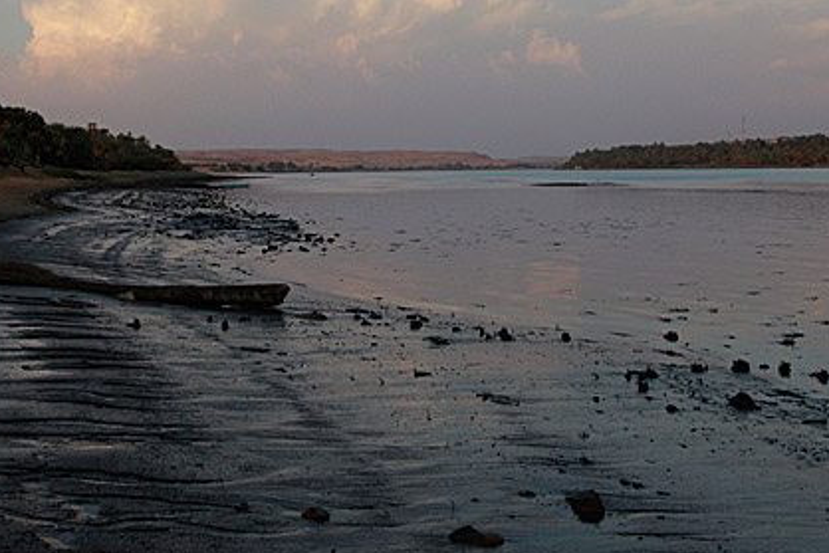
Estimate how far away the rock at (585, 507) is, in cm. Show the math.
Edges: (566, 503), (605, 503)
Physical span ≈ 33.3 cm
Span in the image = 605 - 566 = 39 px
Focal length ≈ 770 px
Depth = focal length * physical span / span in the image = 770 * 33.3 / 39 = 657.5 cm
